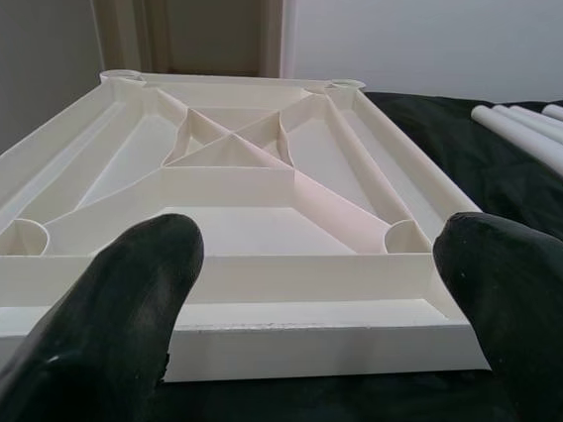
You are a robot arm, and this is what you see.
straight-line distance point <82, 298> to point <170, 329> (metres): 0.026
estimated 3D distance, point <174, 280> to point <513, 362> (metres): 0.066
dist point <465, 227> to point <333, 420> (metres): 0.101
